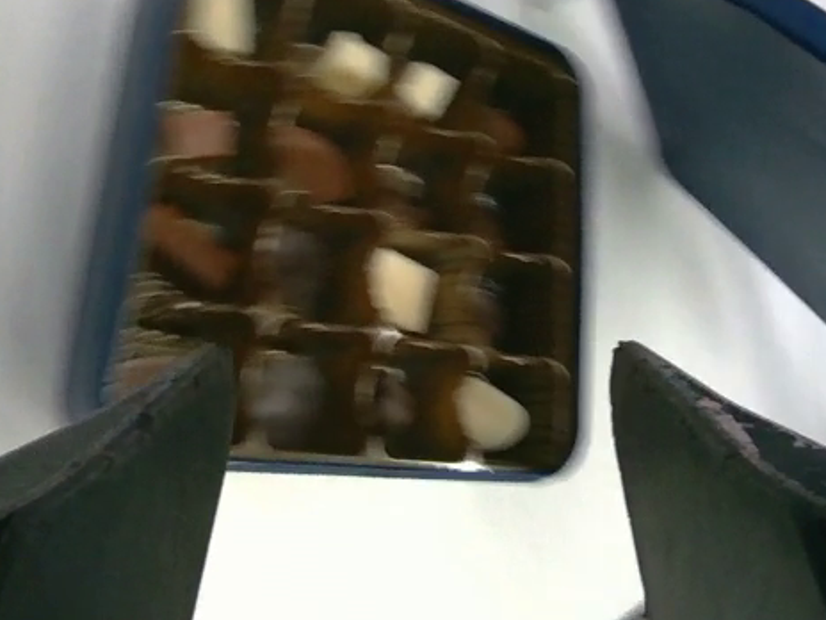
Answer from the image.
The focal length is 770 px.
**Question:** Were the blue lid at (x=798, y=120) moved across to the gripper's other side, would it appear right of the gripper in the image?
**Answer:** no

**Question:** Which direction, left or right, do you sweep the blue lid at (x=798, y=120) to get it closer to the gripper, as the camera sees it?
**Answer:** left

